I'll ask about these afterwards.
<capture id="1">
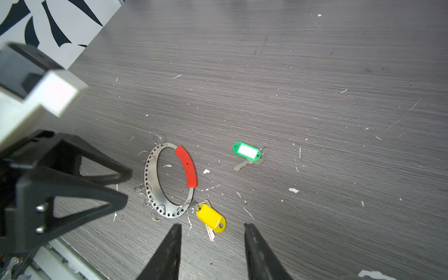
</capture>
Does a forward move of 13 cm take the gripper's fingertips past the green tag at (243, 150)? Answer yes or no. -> no
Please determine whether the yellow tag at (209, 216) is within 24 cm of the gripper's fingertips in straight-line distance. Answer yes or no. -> yes
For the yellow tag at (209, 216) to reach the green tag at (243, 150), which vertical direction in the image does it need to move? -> up
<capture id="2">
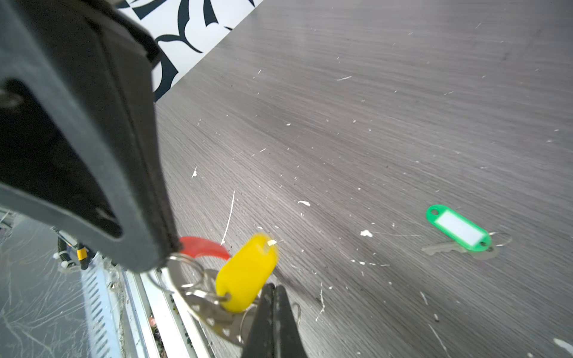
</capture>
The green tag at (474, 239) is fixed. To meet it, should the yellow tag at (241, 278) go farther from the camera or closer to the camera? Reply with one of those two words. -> farther
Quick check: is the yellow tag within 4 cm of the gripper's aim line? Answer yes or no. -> yes
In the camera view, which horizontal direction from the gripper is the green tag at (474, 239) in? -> right
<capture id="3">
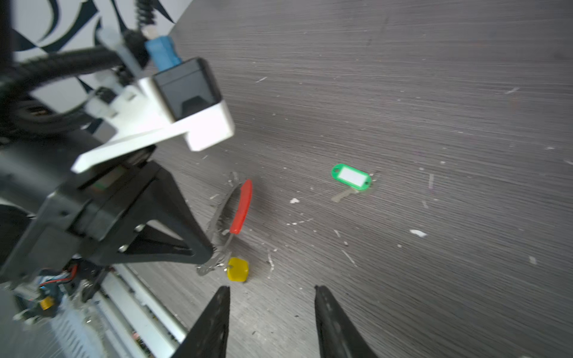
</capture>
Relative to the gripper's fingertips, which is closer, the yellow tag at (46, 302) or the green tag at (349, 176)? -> the green tag
